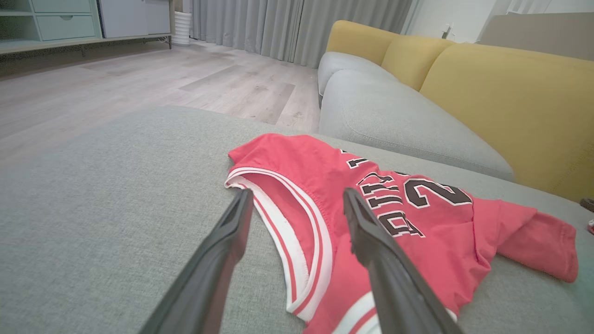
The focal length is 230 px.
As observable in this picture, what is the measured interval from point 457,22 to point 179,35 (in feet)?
9.501

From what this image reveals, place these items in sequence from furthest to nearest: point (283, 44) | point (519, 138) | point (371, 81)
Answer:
point (283, 44) → point (371, 81) → point (519, 138)

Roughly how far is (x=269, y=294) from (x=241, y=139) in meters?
0.245

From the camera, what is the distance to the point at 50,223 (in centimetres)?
18.4

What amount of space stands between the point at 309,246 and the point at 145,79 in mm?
1874

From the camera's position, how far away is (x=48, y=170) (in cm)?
23.6

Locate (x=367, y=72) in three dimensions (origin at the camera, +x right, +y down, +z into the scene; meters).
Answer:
(0.468, -0.693, 1.484)

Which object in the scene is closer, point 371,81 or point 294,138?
point 294,138

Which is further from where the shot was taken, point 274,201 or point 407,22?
point 407,22

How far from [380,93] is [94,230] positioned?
0.969 m

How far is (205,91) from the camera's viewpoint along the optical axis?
1.595m

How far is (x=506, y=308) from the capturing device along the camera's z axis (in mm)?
197

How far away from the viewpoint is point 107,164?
0.257 m

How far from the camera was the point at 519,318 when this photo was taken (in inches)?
7.53

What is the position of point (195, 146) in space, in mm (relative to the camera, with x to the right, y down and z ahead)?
(-141, -43, 315)

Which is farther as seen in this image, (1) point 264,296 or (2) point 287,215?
(2) point 287,215

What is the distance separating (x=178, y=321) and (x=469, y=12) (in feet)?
7.975

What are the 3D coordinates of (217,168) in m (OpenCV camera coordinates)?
(-0.098, -0.010, 0.280)

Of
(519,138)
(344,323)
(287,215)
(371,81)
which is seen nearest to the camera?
(344,323)

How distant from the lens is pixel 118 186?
0.230 meters

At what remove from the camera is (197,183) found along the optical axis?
25.1 centimetres

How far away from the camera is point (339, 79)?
1215 mm

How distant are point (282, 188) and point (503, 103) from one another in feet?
3.278
